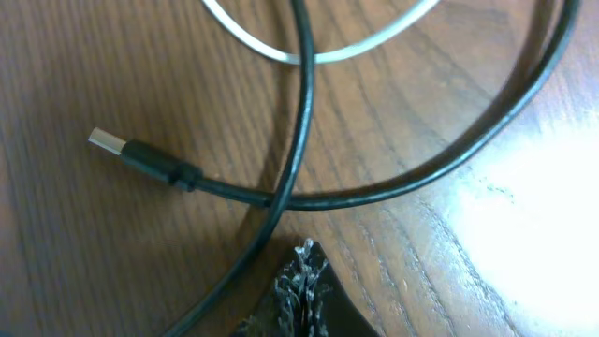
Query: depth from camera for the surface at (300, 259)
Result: I'd estimate 88 mm.
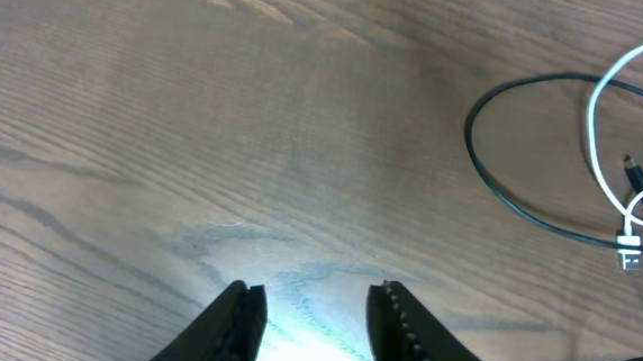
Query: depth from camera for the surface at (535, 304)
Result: I'd estimate 291 mm.
